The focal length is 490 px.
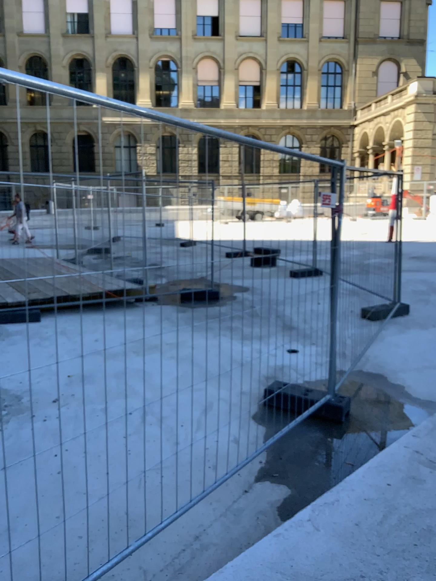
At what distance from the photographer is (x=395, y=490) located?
2.64 meters

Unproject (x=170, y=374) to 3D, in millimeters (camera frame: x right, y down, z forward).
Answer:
(-478, 843, 4812)

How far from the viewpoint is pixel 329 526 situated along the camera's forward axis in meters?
2.31

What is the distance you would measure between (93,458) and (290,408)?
1590mm

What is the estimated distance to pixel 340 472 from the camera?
3107mm

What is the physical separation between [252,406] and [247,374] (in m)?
0.76

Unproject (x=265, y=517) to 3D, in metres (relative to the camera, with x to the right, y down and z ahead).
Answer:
(0.25, 1.24, 2.65)

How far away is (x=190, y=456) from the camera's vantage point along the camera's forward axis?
3.26 metres

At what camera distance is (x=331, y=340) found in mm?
3627

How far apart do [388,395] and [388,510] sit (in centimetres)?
195

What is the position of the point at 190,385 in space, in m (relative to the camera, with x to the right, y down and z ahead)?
(-0.26, 0.89, 4.50)

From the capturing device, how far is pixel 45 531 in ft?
8.24

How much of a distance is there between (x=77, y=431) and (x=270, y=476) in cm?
149

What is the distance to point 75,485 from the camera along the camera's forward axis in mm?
2896

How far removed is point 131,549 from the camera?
2.36m

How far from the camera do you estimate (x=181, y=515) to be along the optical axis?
8.52 feet
